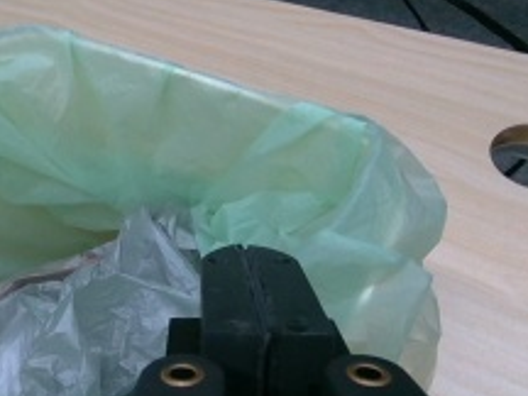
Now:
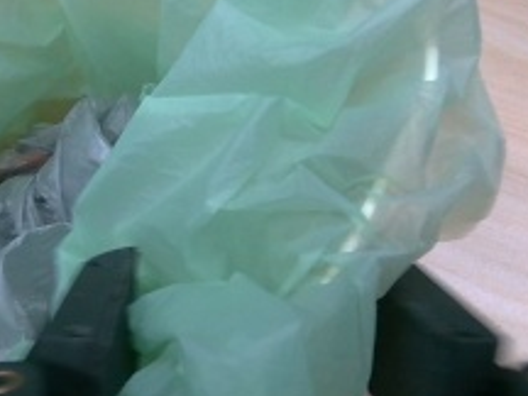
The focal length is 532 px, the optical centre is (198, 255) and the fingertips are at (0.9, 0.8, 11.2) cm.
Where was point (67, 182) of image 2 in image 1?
[124, 258]
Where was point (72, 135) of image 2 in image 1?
[131, 228]
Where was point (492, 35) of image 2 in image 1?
[456, 169]
